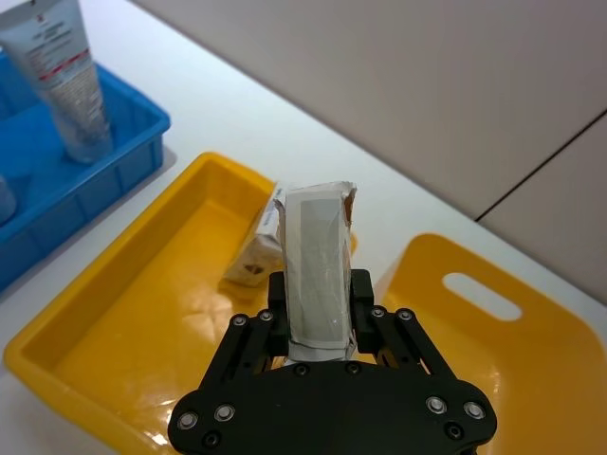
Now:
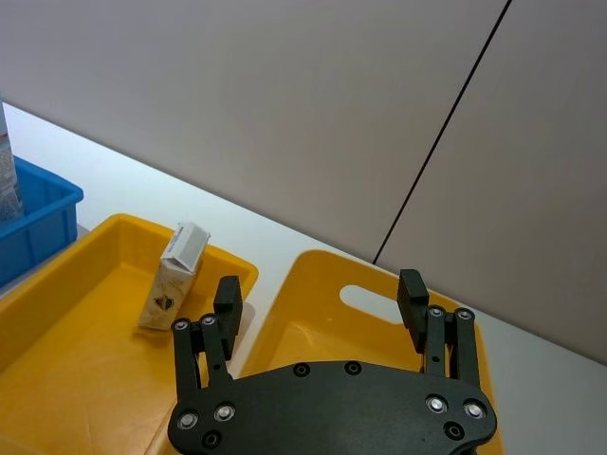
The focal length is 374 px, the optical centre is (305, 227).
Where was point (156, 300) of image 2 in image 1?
[246, 266]
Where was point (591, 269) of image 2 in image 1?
out of view
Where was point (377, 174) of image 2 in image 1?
[519, 126]
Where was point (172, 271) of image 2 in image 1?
[266, 247]
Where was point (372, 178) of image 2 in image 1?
[509, 130]
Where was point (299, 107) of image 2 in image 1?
[437, 23]
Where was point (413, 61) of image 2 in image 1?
out of view
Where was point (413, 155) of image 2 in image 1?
[579, 111]
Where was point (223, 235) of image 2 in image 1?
[315, 171]
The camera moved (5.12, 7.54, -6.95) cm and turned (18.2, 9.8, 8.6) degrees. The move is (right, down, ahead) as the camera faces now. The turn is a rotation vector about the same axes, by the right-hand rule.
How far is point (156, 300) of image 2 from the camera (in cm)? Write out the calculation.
Same point in image 1: (246, 266)
Lens distortion: small
Without the rotation = (246, 266) rotated by (-18.2, -9.8, -8.6) degrees = (186, 415)
Shift in y = 415 - 300 = 115 px
Pixels from centre = 415 - 227 = 188 px
Depth = (focal length · move down - pixels from centre · move ahead) / shift = (374 · 7.54 - 188 · (-6.95)) / 115 = (2819.96 - (-1306.6)) / 115 = 4126.56 / 115 = 35.9 cm
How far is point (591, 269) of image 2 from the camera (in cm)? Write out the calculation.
Same point in image 1: out of view, so can't triangulate
Estimated depth ≈ 52.1 cm
